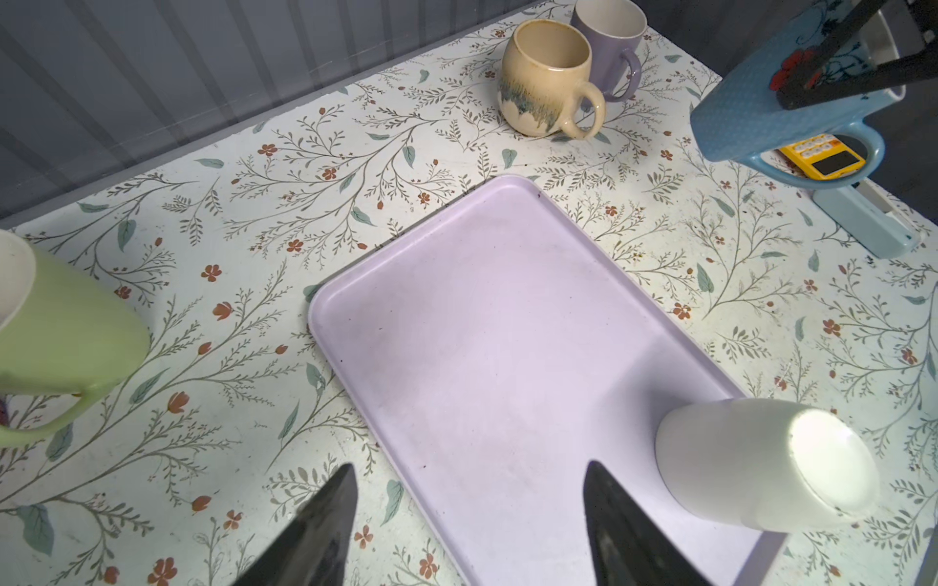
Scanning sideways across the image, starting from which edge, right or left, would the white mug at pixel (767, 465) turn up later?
left

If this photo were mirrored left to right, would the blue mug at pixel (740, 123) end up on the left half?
yes

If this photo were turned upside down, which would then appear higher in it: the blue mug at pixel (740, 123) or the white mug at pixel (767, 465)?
the white mug

